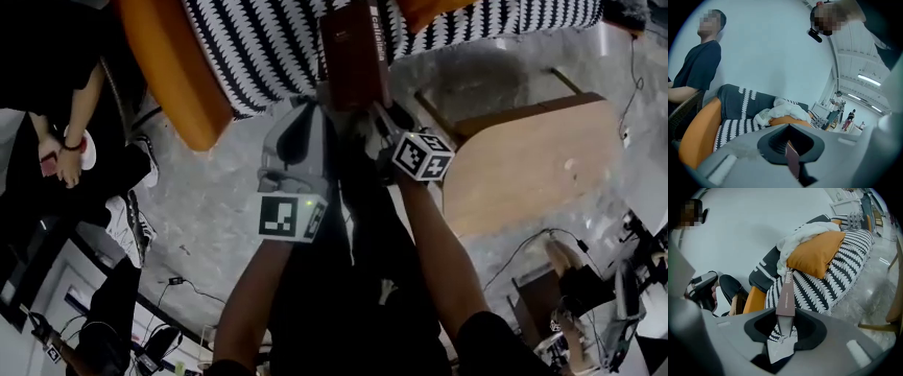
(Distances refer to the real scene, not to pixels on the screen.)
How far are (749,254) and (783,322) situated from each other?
754 millimetres

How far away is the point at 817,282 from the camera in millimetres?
277

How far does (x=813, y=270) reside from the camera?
0.802 feet

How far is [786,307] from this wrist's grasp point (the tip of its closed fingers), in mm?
15

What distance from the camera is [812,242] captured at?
0.991ft

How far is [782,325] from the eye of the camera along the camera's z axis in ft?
0.306

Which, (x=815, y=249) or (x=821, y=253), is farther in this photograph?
(x=815, y=249)

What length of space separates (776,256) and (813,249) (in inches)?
16.94

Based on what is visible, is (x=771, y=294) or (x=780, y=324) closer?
(x=780, y=324)

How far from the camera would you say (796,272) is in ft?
1.507

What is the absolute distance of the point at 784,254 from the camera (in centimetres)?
45.2

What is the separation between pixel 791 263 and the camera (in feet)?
1.412

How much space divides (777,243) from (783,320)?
2.040 feet

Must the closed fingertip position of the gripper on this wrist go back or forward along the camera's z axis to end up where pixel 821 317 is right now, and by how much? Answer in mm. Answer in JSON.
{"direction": "back", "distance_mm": 45}

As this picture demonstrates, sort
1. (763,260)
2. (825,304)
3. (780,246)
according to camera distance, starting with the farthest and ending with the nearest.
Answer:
(763,260), (780,246), (825,304)

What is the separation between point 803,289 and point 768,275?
0.478 metres

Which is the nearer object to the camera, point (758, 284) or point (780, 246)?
point (780, 246)

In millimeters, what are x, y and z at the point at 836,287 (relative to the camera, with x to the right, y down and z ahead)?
(249, 24, 210)

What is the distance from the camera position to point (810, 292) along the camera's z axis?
0.281 m

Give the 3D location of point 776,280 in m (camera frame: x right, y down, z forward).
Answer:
(-0.096, -0.012, 0.683)

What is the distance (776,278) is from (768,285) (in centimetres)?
13.7

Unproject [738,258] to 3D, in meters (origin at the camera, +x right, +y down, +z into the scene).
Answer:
(-0.578, -0.302, 0.537)

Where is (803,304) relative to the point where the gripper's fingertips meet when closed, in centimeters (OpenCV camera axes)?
(10.8, 6.6, 16.9)

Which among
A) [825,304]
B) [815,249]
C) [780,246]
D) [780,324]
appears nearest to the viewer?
[780,324]

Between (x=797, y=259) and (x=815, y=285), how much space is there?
0.204 metres

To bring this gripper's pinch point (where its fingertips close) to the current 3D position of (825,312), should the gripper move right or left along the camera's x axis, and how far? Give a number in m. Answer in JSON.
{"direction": "right", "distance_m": 0.198}

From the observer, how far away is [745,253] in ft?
1.782
